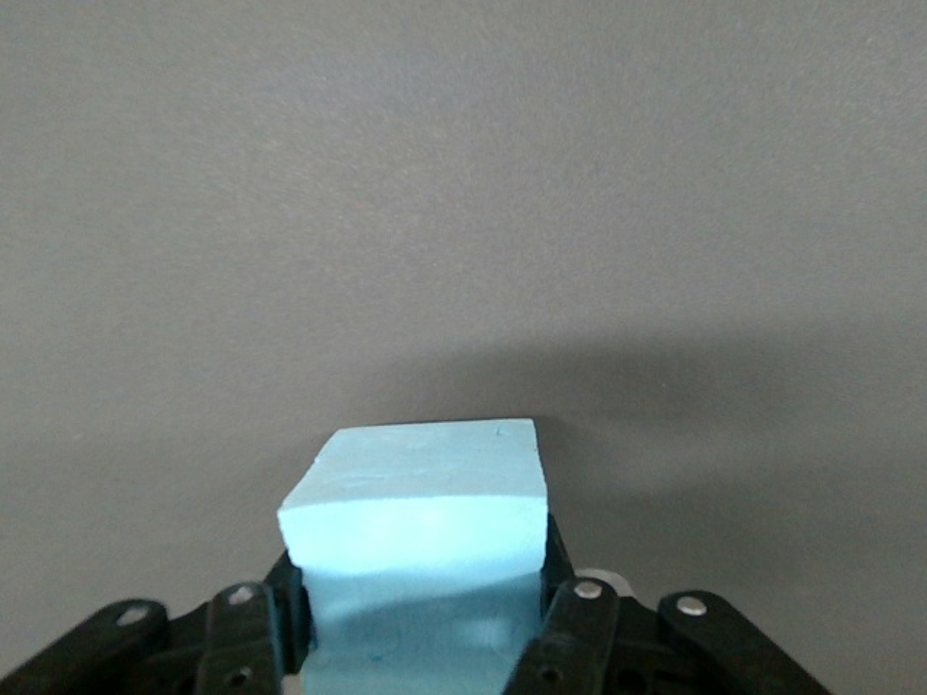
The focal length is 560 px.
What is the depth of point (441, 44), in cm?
17.6
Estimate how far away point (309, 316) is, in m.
0.189
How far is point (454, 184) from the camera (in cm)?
18.2
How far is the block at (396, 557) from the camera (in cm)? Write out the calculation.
Real size: about 5.8 cm
Opposite edges: (291, 557), (543, 557)
Size in the image = 543 - 291 = 252 px
Depth = focal length * real size / size in the image = 560 * 5.8 / 252 = 12.9 cm
